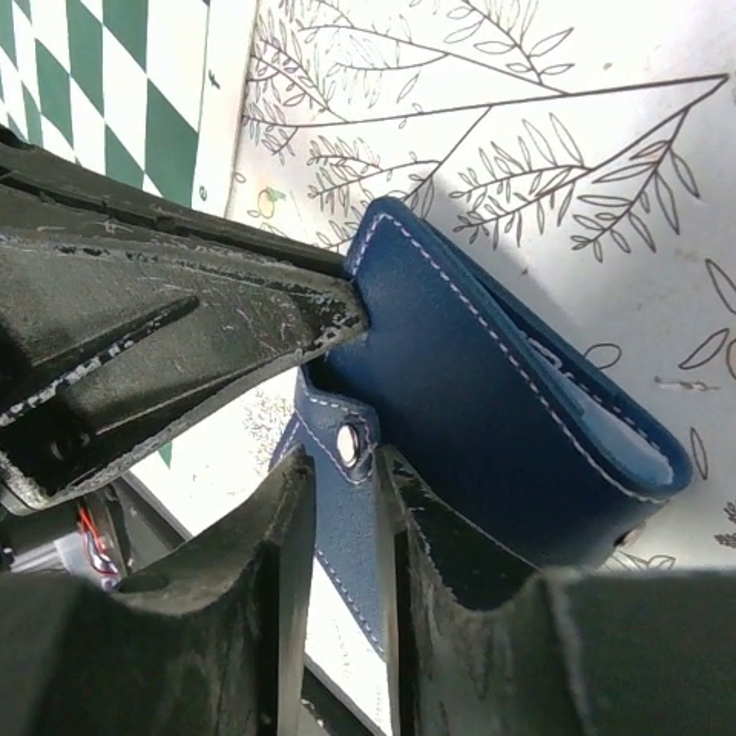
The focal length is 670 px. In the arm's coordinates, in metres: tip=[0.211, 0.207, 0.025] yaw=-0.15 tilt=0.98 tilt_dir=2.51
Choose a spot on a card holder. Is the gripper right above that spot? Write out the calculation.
Card holder: pixel (462, 384)
Going straight down, the gripper lands at: (344, 457)
Error right in the picture ≈ 0.028 m
Error up in the picture ≈ 0.029 m
Picture right, in the arm's axes = (cos(yaw), sin(yaw)) = (cos(-0.15), sin(-0.15)) = (0.989, -0.149)
Picture up, in the arm's axes = (-sin(yaw), cos(yaw)) = (0.149, 0.989)
Move = error right × picture right + error up × picture up = 0.028 × (0.989, -0.149) + 0.029 × (0.149, 0.989) = (0.032, 0.025) m
New position = tip + move = (0.211, 0.207) + (0.032, 0.025) = (0.243, 0.232) m
Length of the move = √(0.032² + 0.025²) = 0.041 m
Lined up (within 0.02 m)? 0.041 ≥ 0.02, so no
